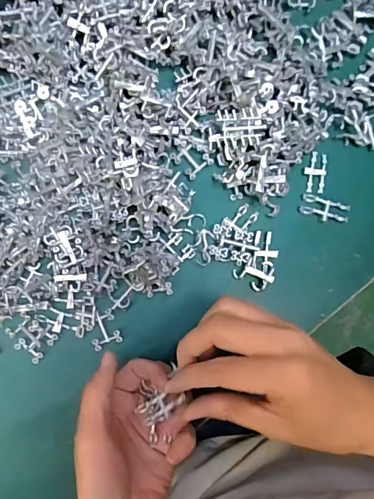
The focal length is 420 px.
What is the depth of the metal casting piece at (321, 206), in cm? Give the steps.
Opposite edges: (301, 199), (348, 218)
Actual span ≈ 3.7 cm
Apparent span = √((348 - 301)² + (218 - 199)²) = 51 px
Depth = focal length · actual span / apparent span = 420 · 3.7 / 51 = 30.5 cm
